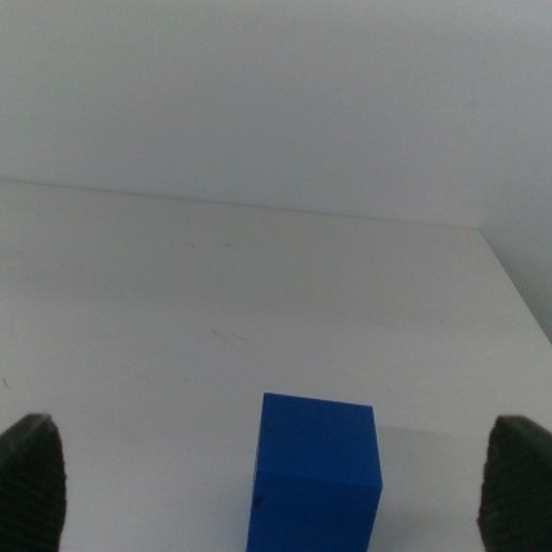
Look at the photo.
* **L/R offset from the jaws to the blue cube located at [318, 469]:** right by 24 millimetres
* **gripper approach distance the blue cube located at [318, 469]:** 124 millimetres
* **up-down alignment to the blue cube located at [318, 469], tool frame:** down by 89 millimetres
